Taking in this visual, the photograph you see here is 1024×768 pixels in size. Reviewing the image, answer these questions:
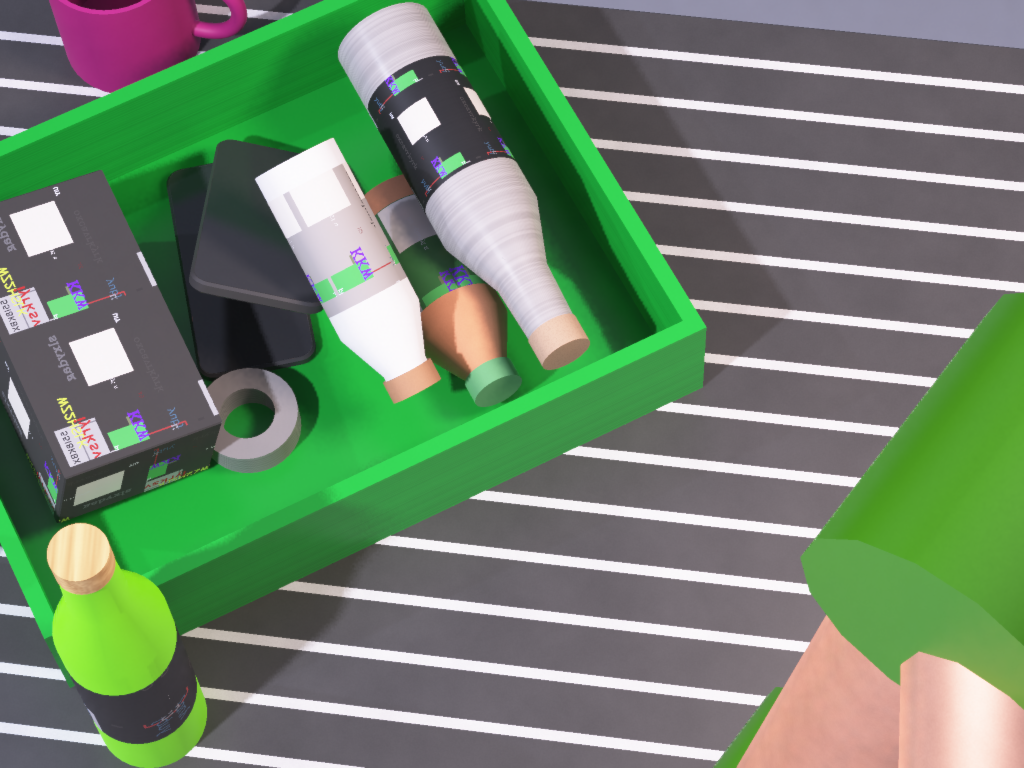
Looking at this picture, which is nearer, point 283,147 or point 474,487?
point 474,487

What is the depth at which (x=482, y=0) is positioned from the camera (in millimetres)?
1625

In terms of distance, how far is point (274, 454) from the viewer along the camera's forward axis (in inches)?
60.98

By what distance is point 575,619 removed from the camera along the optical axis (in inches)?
59.66

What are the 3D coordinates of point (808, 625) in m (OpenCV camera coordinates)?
(0.165, 0.134, 1.509)

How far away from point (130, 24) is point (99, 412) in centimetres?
26.4

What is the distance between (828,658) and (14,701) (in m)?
0.612

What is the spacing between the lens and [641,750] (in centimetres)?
148.0

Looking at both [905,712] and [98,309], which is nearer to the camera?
[905,712]

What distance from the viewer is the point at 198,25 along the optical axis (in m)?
1.672

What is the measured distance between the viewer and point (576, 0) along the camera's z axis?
108.71 inches

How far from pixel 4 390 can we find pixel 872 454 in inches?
19.49

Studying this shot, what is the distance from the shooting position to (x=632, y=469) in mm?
1555

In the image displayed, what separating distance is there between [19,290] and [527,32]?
1.238ft

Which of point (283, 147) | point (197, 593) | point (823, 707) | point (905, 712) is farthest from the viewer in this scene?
point (283, 147)

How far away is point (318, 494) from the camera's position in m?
1.473

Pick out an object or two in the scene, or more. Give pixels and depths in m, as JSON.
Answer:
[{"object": "box", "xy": [93, 353], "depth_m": 1.501}]

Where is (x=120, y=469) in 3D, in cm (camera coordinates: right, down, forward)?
(-21.5, 4.7, 149.3)
